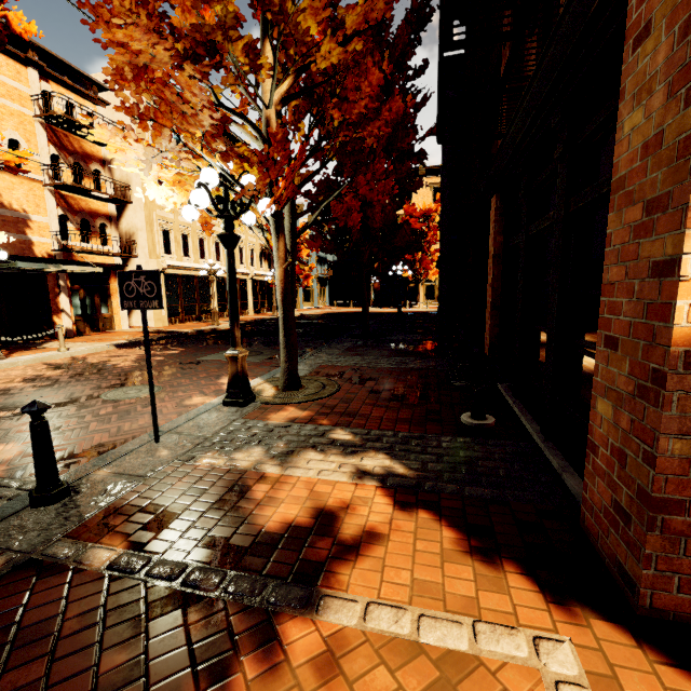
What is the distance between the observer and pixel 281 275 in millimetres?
5590

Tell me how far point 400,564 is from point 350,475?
3.66 feet

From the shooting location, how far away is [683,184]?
62.1 inches

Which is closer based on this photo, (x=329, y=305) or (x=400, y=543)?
(x=400, y=543)

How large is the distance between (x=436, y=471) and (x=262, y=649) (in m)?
2.11

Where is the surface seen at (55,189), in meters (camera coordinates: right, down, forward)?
(-12.63, -6.80, 15.05)

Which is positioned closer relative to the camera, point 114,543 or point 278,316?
point 114,543

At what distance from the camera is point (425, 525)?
2.62 meters

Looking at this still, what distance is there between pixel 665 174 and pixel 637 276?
1.68 ft

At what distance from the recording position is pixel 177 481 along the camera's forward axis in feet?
10.9

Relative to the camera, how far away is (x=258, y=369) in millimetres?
8664

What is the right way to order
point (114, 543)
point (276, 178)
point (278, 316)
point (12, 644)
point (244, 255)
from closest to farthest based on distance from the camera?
point (12, 644) → point (114, 543) → point (276, 178) → point (278, 316) → point (244, 255)

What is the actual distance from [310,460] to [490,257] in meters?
5.37

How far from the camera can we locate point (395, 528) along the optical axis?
8.47 feet

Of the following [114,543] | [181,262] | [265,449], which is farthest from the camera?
[181,262]

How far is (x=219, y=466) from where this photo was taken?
3.51 meters

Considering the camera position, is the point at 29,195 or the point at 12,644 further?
the point at 29,195

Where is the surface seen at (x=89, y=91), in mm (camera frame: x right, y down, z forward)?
(-12153, -12051, 16375)

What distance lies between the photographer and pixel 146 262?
19.5 m

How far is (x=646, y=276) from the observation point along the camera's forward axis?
1.84 m

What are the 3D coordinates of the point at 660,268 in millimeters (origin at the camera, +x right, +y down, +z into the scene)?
(1574, -386, 1728)

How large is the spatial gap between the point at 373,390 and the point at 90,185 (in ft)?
54.6

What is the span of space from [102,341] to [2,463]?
1138cm
